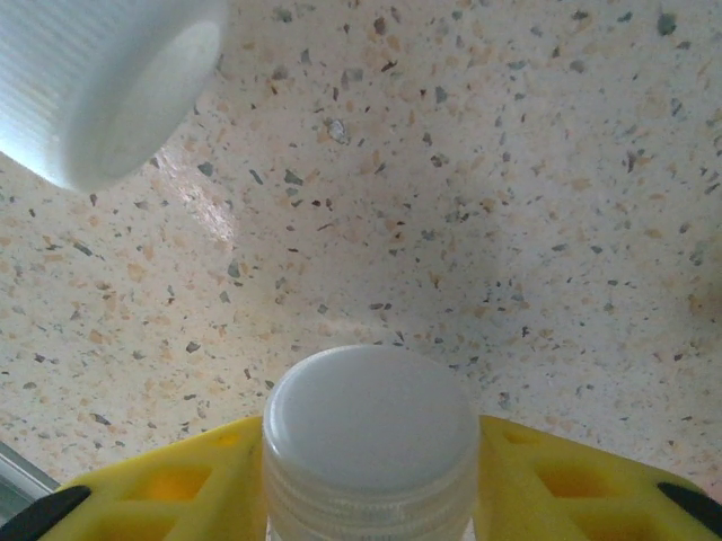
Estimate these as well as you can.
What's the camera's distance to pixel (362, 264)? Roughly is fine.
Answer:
0.10 metres
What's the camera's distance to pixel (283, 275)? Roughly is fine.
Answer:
0.10 metres
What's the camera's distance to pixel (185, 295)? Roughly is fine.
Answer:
0.10 metres
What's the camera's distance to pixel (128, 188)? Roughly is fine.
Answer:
0.09 metres
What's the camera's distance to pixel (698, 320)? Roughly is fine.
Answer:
0.11 metres
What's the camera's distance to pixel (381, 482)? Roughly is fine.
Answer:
0.07 metres
